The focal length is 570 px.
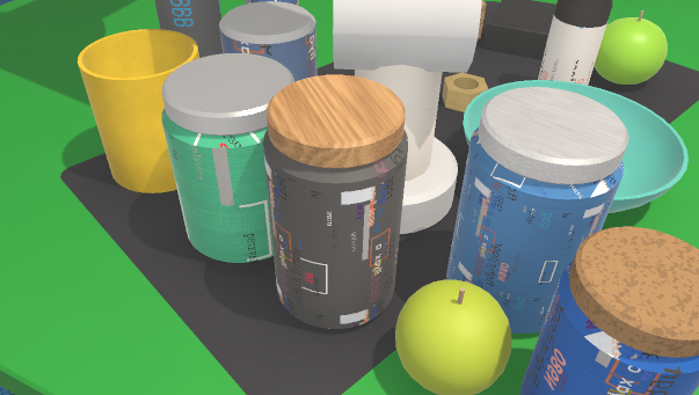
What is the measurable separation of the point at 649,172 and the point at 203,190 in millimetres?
339

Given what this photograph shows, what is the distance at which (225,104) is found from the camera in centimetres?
31.9

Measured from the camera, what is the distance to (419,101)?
364 mm

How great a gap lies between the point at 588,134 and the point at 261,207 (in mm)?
192

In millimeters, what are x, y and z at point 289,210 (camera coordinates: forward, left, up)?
(291, 31, -6)

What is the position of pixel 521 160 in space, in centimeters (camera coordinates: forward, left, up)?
(27.2, -8.2, 1.8)

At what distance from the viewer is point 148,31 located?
444 mm

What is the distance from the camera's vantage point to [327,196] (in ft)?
0.903

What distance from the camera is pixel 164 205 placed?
0.433 metres

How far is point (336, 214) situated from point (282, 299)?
0.308 ft

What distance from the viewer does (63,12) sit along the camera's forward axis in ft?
2.349

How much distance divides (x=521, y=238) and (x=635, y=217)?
0.618 feet

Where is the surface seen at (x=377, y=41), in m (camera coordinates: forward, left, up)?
(0.327, -0.016, 0.090)

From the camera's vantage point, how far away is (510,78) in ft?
1.967

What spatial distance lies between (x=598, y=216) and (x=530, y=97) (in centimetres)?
7.2

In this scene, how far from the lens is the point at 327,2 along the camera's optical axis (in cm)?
75.5

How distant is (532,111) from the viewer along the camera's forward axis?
0.297 m
